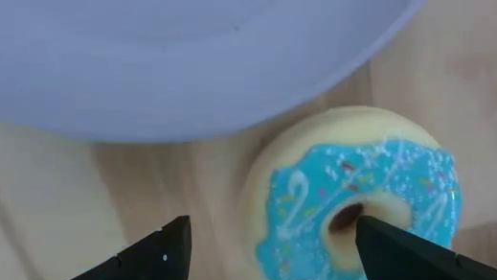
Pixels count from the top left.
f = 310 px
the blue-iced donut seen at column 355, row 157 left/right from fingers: 2.4 centimeters right
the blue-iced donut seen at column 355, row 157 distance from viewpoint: 9.7 centimeters
